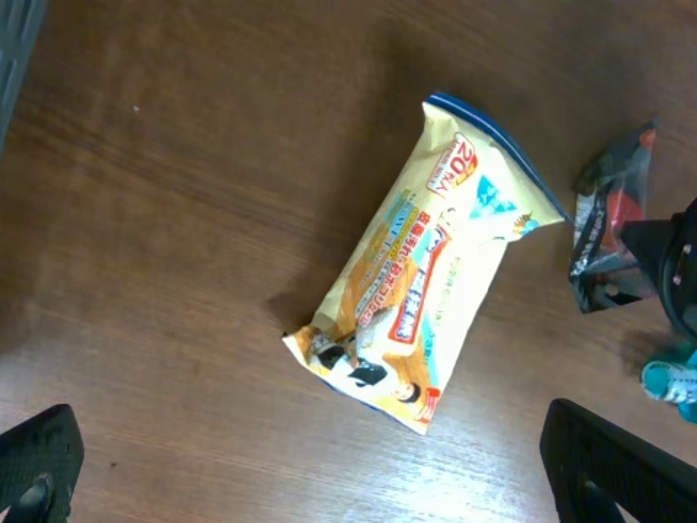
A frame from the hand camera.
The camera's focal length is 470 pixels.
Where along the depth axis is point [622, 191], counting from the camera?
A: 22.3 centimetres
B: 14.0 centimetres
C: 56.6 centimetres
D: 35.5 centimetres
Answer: D
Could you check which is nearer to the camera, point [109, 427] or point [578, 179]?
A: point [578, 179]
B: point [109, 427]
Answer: B
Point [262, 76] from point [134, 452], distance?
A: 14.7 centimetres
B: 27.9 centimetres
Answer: B
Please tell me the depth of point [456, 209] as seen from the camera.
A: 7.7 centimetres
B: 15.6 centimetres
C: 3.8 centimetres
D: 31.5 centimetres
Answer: D
